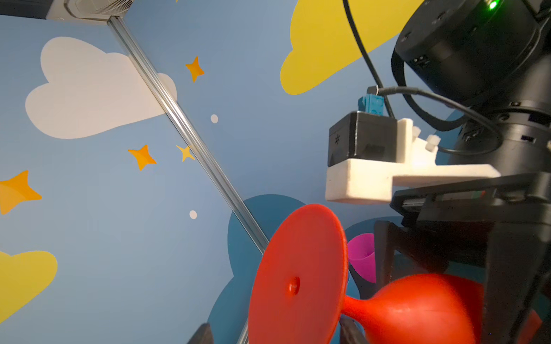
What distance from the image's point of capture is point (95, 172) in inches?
19.90

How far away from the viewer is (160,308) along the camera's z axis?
0.50 m

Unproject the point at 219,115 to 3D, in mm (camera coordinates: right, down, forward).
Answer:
(-171, -153, 728)

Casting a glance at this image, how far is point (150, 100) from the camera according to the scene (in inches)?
27.77

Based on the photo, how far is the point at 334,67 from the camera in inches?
23.33

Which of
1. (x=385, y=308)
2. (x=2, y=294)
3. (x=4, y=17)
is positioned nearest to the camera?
(x=385, y=308)

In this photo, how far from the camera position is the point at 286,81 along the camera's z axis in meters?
0.64

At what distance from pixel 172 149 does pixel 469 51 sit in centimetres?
69.4

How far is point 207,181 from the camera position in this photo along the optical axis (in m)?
0.77

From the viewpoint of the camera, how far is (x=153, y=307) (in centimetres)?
49.0

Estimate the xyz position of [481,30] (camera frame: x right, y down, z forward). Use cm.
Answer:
(11.0, -7.0, 13.6)

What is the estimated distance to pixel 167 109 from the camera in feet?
2.42

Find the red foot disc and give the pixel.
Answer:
(296, 290)

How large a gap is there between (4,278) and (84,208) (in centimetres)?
14.8

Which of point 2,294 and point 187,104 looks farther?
point 187,104

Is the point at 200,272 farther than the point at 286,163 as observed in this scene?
No

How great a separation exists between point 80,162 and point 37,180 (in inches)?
3.07

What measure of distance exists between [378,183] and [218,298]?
64.6 cm
